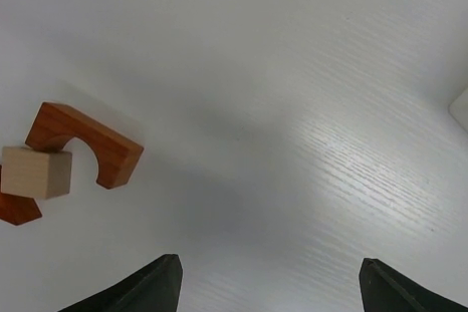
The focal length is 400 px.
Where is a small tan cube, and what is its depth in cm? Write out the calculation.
Pixel: (33, 175)
Edges: (34, 198), (37, 152)
Span in the image = √((37 - 34)² + (198 - 152)²) = 46 px
Physical span ≈ 2.9 cm
Distance = focal length × physical span / span in the image = 400 × 2.9 / 46 = 25.2 cm
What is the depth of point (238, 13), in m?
0.253
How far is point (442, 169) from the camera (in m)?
0.270
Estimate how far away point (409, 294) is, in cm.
10.2
